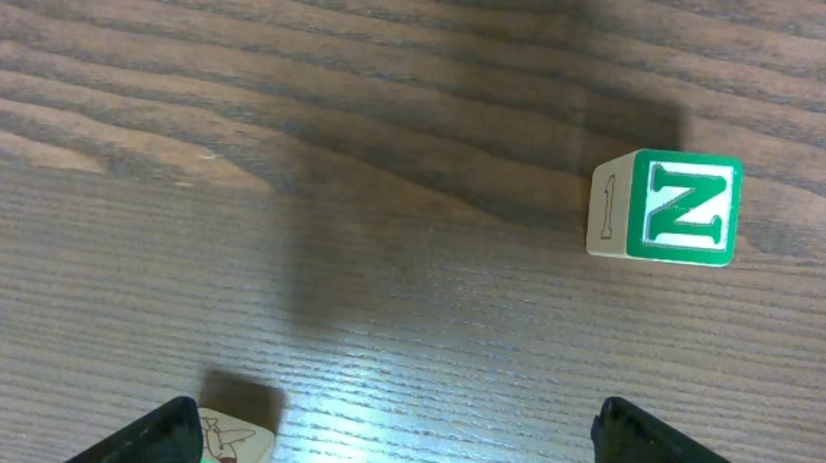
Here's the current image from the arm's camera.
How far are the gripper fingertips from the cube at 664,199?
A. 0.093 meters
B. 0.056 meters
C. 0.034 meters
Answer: A.
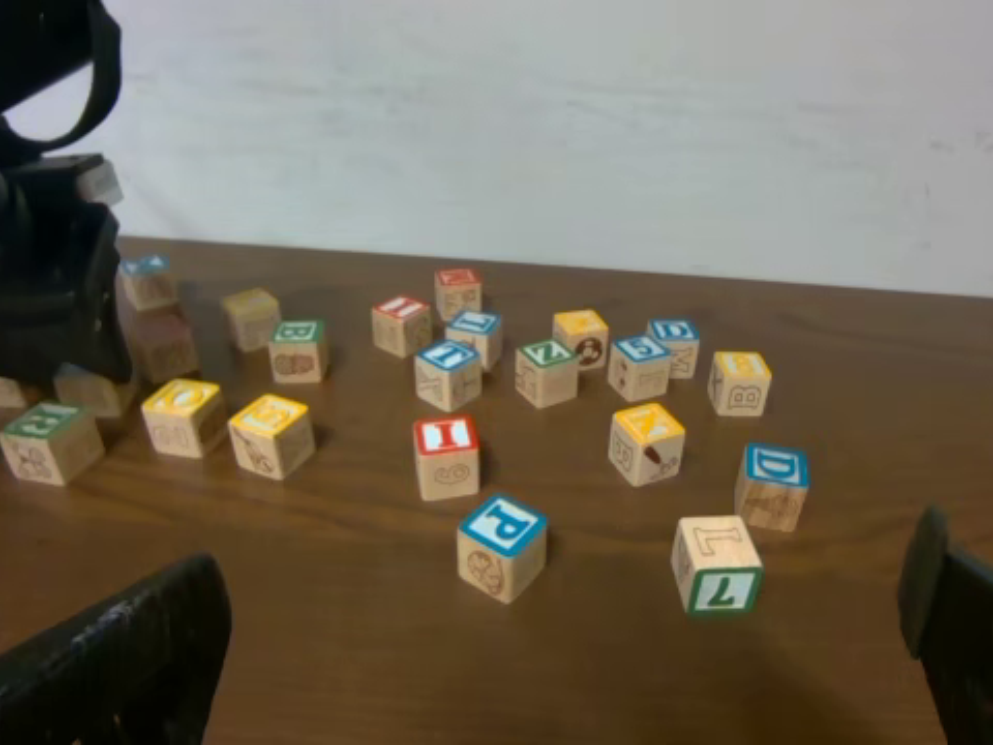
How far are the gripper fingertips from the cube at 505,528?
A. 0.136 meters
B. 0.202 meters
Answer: B.
